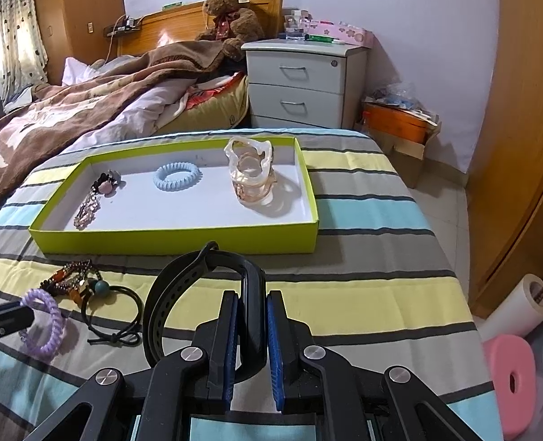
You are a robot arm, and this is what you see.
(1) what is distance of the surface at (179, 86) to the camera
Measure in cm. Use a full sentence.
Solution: From where the picture was taken, the surface at (179, 86) is about 87.8 cm away.
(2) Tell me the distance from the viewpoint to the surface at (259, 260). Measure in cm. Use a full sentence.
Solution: From the viewpoint of this photo, the surface at (259, 260) is 22.0 cm away.
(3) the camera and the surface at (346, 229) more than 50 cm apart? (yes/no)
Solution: No
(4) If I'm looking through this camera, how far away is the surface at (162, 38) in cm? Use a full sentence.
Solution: The depth of the surface at (162, 38) is 150.9 cm.
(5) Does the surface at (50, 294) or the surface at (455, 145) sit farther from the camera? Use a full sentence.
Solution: Of the surface at (50, 294) and the surface at (455, 145), the one with the larger depth is the surface at (455, 145).
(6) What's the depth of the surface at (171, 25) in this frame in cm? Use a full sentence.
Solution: The camera sees the surface at (171, 25) at a depth of 141.9 cm.
